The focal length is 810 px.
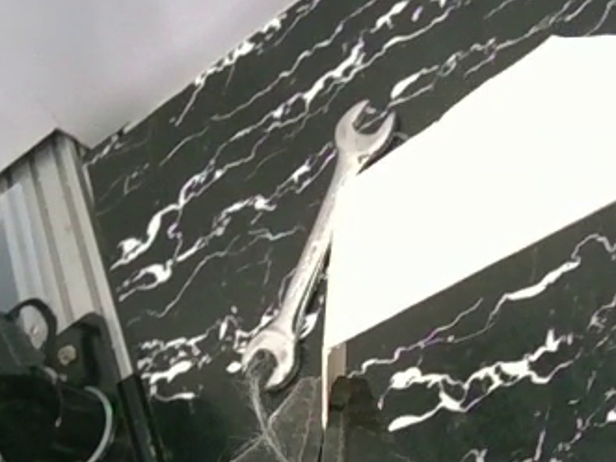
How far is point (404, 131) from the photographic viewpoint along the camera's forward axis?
589mm

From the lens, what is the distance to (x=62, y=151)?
784 millimetres

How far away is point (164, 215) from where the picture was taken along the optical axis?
26.75 inches

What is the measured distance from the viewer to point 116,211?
71.1 cm

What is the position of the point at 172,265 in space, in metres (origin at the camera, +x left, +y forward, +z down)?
(0.106, 0.650, 0.028)

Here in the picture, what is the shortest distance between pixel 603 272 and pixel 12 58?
520 millimetres

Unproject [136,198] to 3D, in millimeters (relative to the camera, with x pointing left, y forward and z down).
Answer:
(144, 706, -26)

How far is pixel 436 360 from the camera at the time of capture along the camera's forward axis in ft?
1.641

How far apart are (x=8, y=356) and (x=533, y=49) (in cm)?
40.5

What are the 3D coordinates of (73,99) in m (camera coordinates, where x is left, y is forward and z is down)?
(0.212, 0.766, -0.118)

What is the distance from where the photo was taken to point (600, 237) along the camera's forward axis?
18.88 inches

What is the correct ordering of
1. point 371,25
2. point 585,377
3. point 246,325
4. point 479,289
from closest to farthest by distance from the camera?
point 585,377
point 479,289
point 246,325
point 371,25

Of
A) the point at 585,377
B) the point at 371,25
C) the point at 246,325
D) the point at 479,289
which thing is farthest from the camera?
the point at 371,25

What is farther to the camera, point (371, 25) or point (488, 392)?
point (371, 25)

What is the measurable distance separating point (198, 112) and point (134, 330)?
0.196 meters

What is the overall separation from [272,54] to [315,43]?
0.135ft

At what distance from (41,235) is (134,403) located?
0.718 feet

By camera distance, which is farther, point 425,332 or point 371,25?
point 371,25

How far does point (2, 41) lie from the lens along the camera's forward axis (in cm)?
70.1

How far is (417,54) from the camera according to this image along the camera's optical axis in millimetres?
614

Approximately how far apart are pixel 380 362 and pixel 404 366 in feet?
0.057

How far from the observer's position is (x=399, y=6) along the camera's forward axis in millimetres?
645
